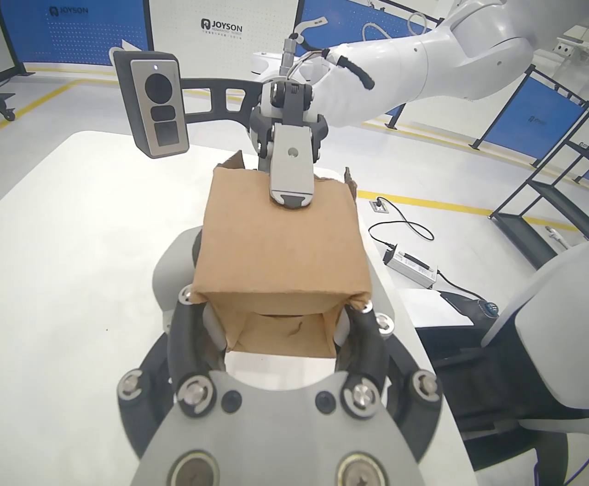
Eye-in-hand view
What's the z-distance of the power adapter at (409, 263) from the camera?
~117.2 centimetres
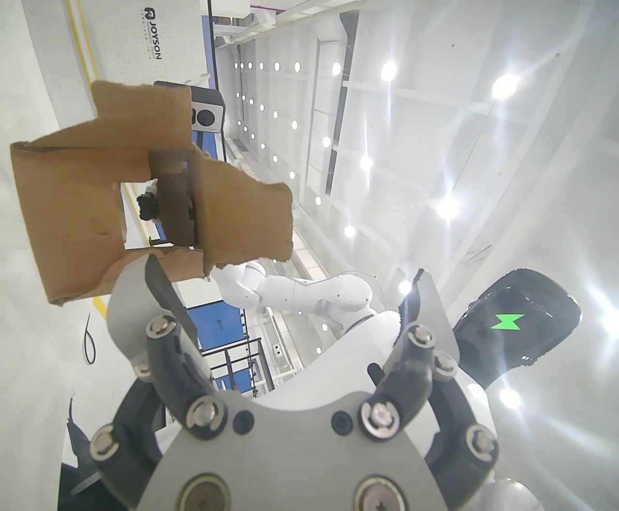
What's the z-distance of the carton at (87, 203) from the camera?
~11.1 centimetres
